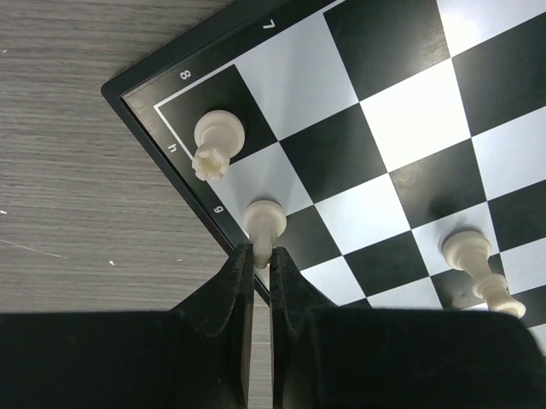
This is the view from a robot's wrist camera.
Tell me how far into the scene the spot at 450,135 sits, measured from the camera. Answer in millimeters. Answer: 135mm.
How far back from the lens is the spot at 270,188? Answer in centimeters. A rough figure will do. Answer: 15cm.
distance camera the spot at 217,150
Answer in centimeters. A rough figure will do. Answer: 11cm.
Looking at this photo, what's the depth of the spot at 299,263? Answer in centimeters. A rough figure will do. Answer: 17cm.
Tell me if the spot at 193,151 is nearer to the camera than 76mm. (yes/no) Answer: No.
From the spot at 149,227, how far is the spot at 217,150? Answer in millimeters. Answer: 84mm.
